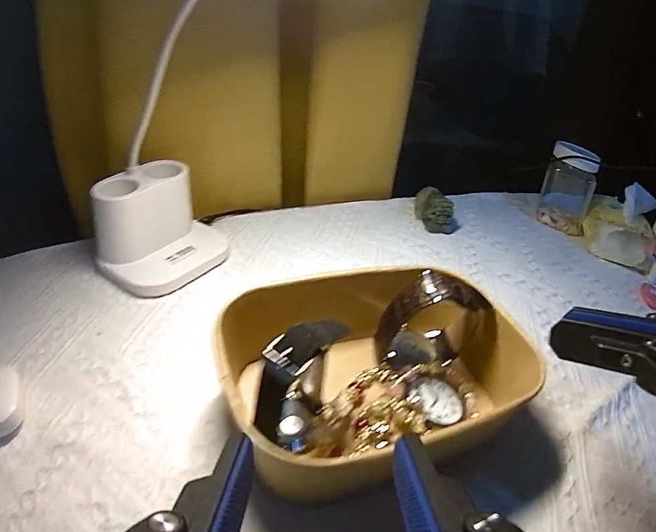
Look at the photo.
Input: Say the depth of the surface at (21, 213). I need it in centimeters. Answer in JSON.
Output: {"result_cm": 33.7}
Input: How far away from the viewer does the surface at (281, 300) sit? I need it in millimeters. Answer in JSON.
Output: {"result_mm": 230}
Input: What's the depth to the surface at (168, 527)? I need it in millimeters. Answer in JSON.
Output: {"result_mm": 65}
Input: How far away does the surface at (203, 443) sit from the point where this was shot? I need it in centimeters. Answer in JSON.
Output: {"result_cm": 19.2}
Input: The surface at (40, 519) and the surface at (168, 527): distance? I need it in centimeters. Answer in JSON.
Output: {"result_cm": 14.7}
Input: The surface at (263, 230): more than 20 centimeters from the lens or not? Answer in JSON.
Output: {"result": true}
